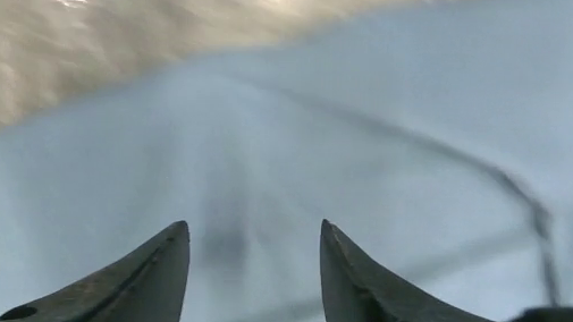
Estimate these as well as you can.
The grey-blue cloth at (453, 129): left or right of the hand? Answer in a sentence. For alignment with the grey-blue cloth at (453, 129), the direction of travel is right.
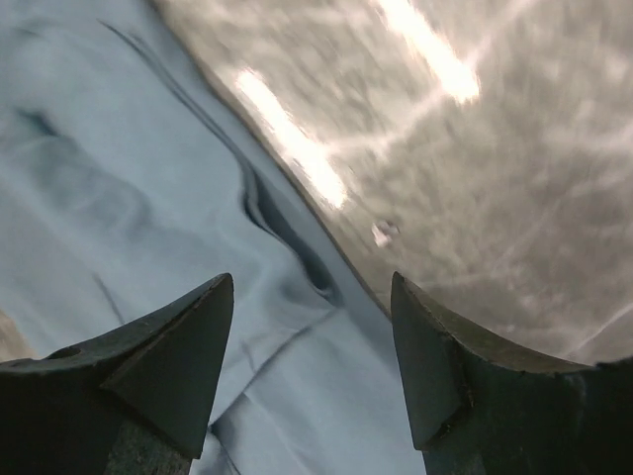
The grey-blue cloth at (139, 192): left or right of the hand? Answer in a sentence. For alignment with the grey-blue cloth at (139, 192), the direction of travel is left.
